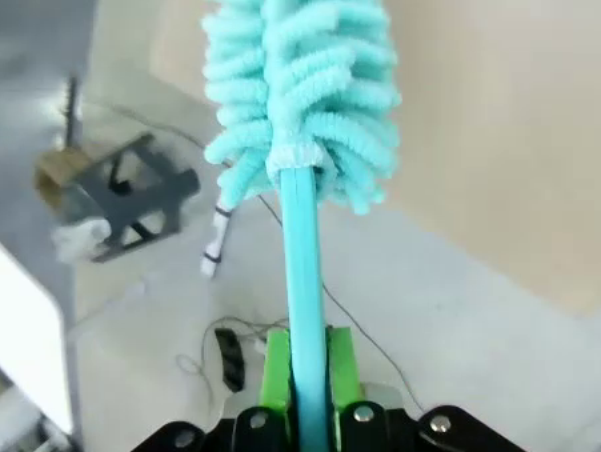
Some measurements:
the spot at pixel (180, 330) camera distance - 7.3 ft
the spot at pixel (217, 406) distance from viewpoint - 7.6 ft
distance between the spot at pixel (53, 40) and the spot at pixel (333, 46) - 7.3 ft
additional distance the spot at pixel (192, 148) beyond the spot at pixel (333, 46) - 5.5 ft
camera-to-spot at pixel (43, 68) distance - 6.6 ft
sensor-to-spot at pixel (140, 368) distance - 8.4 ft
